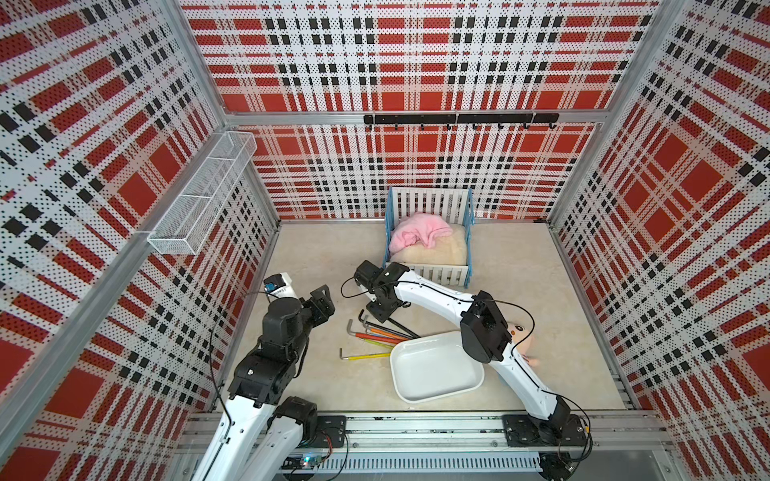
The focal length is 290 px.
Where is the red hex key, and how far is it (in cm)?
(350, 322), 94.2 cm
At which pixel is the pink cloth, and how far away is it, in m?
(422, 229), 0.983 m
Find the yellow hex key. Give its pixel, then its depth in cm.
(376, 355), 87.4 cm
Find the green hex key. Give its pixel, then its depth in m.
(367, 341), 0.909 m
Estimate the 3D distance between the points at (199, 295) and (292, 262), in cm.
34.1
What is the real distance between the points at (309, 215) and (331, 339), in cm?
58.4
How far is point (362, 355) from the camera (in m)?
0.875
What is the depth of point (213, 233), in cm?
88.6
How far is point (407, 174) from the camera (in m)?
1.125
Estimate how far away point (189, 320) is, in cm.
78.1
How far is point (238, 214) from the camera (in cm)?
102.0
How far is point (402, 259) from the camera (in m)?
0.969
